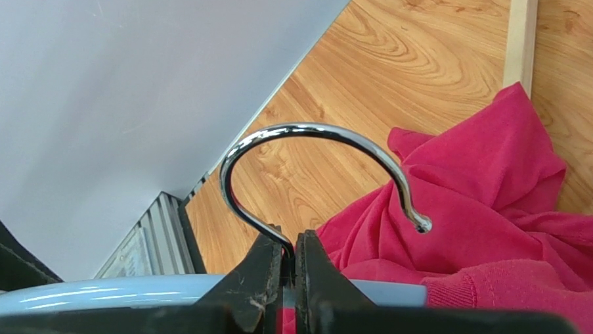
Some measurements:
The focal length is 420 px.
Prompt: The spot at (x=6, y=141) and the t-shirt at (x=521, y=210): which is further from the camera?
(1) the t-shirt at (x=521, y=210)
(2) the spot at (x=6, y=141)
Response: (2)

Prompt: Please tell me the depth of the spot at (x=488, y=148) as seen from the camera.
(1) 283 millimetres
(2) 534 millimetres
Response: (1)

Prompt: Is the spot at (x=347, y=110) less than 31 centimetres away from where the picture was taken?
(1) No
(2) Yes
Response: (1)

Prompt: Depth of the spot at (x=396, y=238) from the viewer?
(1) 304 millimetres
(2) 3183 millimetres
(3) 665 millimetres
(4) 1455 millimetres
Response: (1)

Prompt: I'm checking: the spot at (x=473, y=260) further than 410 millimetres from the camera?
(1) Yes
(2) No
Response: (2)

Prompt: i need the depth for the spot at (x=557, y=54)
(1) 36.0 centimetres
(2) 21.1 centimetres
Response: (1)

